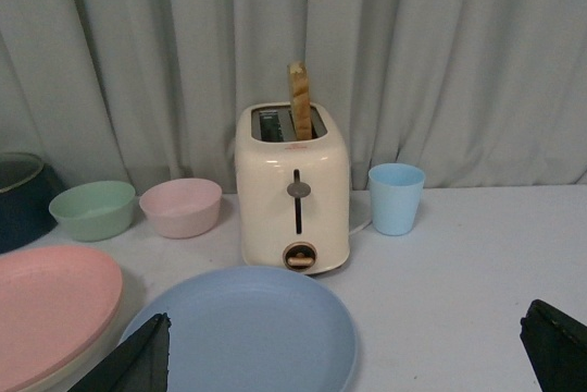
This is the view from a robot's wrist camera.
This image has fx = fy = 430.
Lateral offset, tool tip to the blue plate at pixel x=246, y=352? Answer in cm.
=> Close to 5.6 centimeters left.
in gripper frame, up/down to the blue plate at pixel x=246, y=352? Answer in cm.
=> It's 26.0 centimeters down.
